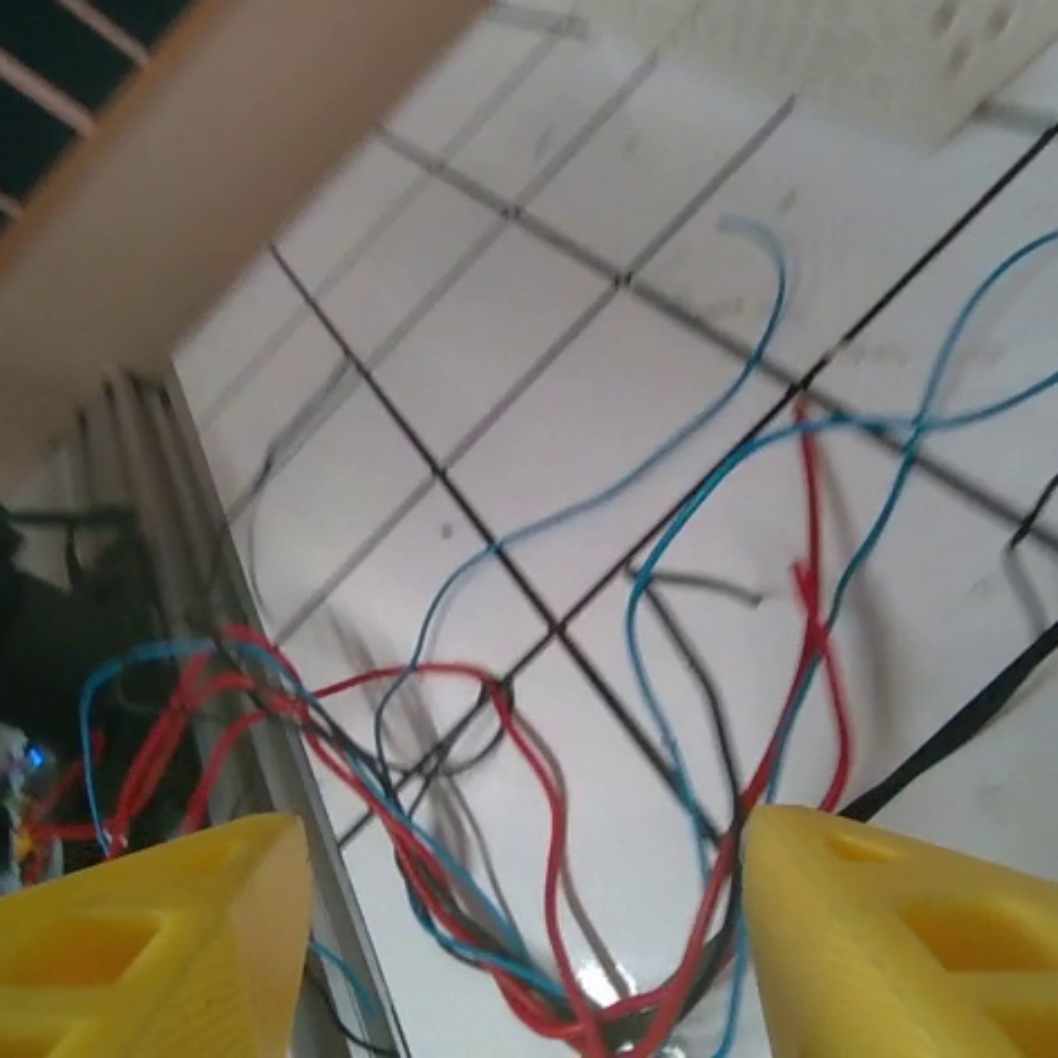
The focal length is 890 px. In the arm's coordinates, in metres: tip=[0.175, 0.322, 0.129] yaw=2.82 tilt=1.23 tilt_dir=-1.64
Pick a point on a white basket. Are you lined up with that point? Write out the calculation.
White basket: pixel (907, 57)
Spot straight below the gripper: (883, 1026)
Gap right in the image ~ 0.084 m
Gap up in the image ~ 0.221 m
Image right, in the arm's axes = (cos(yaw), sin(yaw)) = (cos(2.82), sin(2.82)) = (-0.949, 0.316)
Image up, in the arm's axes = (-sin(yaw), cos(yaw)) = (-0.316, -0.949)
Move = gap right * image right + gap up * image up = 0.084 * (-0.949, 0.316) + 0.221 * (-0.316, -0.949) = (-0.150, -0.183) m
New position = tip + move = (0.175, 0.322) + (-0.150, -0.183) = (0.025, 0.139) m
Distance to move = sqrt((-0.150)**2 + (-0.183)**2) = 0.237 m
Lined up (within 0.02 m)? 0.237 >= 0.02, so no
